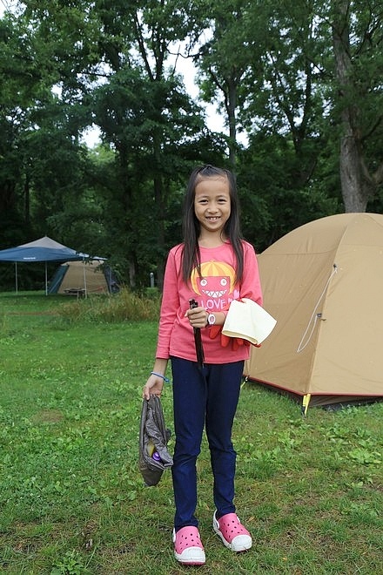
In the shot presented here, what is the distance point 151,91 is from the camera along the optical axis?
13312 mm

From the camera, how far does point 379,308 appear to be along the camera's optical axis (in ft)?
15.1

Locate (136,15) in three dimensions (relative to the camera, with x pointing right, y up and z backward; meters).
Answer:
(-1.77, 8.70, -15.21)

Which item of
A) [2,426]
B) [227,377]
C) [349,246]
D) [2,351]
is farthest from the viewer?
[2,351]

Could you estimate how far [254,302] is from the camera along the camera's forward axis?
2.12m

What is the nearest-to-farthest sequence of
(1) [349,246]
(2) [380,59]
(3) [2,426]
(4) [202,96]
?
(3) [2,426], (1) [349,246], (2) [380,59], (4) [202,96]

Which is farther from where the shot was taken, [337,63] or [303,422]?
[337,63]

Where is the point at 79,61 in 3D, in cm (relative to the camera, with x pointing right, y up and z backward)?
(-345, 696, -1466)

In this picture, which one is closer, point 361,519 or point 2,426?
point 361,519

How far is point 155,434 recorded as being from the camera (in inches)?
86.3

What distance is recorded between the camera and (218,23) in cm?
1472

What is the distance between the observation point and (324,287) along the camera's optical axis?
4684 millimetres

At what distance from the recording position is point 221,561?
2.16 m

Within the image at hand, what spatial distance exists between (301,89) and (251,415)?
54.1 ft

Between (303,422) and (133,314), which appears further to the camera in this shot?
(133,314)

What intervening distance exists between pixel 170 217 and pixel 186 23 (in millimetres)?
6300

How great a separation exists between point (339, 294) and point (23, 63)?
12477 mm

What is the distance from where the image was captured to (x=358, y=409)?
169 inches

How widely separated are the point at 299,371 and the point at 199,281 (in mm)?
2719

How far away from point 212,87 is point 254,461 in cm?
1935

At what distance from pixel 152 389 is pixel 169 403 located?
2425 mm

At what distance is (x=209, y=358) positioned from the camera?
6.87 feet

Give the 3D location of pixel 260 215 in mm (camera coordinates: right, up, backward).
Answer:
(2252, 2337, -15484)
